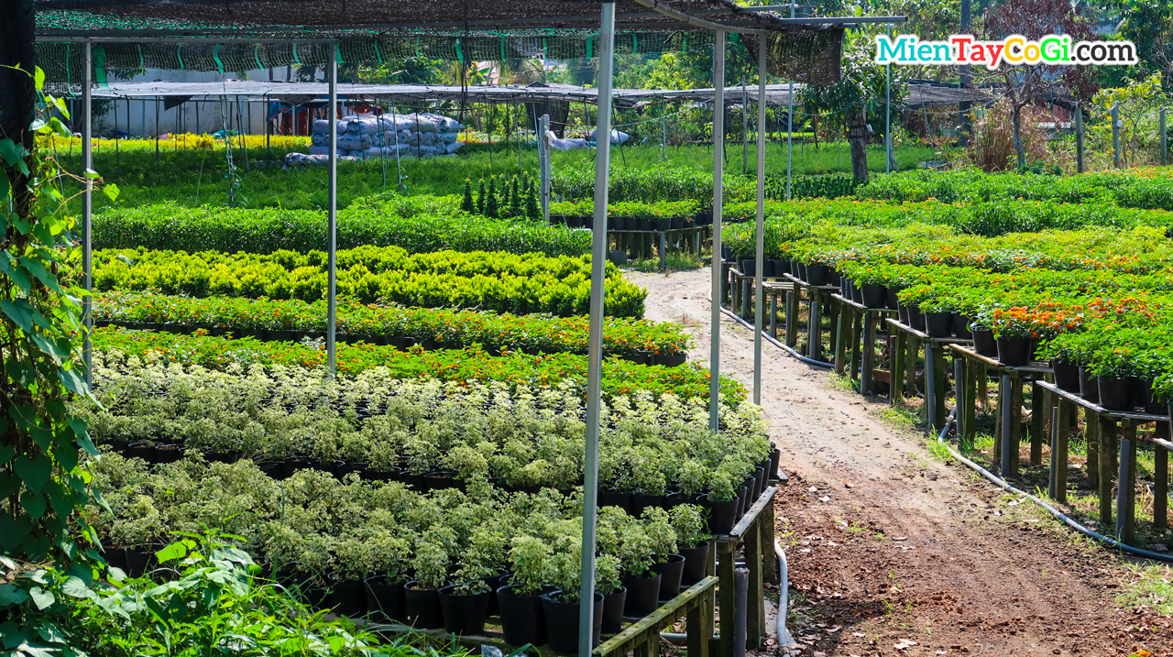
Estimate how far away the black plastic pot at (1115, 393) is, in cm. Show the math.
Edge pixels: (1098, 388), (1138, 388)
Actual size ≈ 25.3 cm
Apparent size = 1138 - 1098 = 40 px
Focal length ≈ 1010 px
Distance from the camera = focal length · actual size / apparent size = 1010 · 25.3 / 40 = 638.8 cm
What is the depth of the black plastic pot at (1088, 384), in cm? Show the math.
Edge pixels: (1086, 367), (1089, 401)
Actual size ≈ 22.6 cm
Apparent size = √((1089 - 1086)² + (401 - 367)²) = 34 px
Distance from the camera = focal length · actual size / apparent size = 1010 · 22.6 / 34 = 671.4 cm
